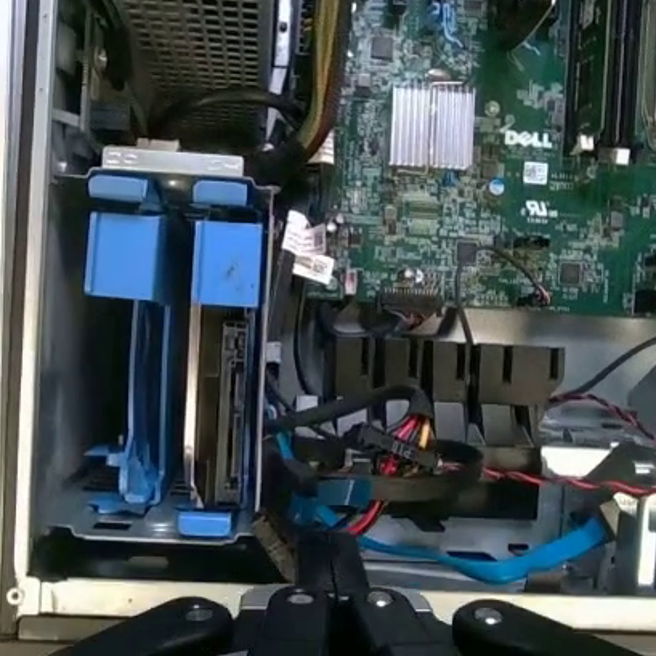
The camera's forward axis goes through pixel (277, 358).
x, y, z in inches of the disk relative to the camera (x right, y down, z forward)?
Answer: (-0.7, 0.5, 8.2)
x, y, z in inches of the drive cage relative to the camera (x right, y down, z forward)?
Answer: (-1.4, -2.4, 7.8)
